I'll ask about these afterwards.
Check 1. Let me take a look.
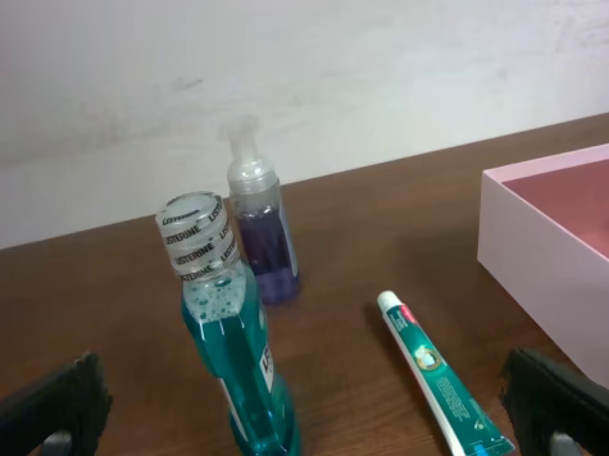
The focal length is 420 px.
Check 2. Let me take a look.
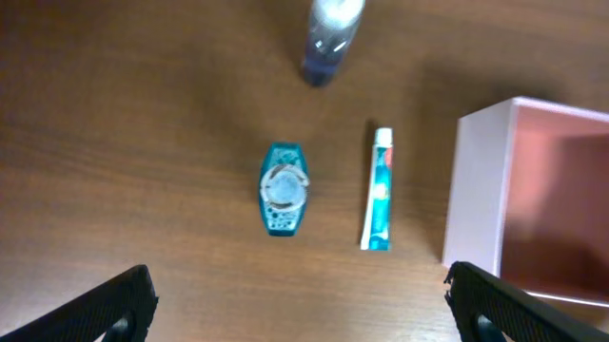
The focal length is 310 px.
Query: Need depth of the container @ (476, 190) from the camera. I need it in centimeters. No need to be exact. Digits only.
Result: 34
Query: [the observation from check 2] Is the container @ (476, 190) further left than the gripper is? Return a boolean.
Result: false
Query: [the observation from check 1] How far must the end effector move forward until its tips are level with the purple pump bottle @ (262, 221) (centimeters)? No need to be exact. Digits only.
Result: 25
